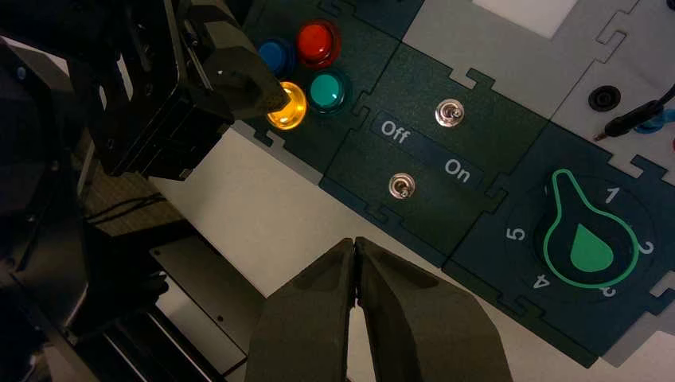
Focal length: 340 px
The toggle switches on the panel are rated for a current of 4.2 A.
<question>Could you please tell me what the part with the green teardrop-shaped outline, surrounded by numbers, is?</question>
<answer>It is a rotary selector knob with numbered positions around it.</answer>
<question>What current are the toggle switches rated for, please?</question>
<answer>4.2 A</answer>
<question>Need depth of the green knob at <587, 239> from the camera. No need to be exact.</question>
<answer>172 mm</answer>
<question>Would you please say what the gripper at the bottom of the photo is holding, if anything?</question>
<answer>The gripper at the bottom is not holding anything.</answer>
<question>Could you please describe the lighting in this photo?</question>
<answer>The lighting is rather dim, with the left side of the photo mostly in dark shadow.</answer>
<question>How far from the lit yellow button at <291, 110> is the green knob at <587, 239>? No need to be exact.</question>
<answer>188 mm</answer>
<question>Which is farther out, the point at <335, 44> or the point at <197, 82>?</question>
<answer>the point at <335, 44></answer>
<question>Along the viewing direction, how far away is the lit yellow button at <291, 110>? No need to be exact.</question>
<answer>231 mm</answer>
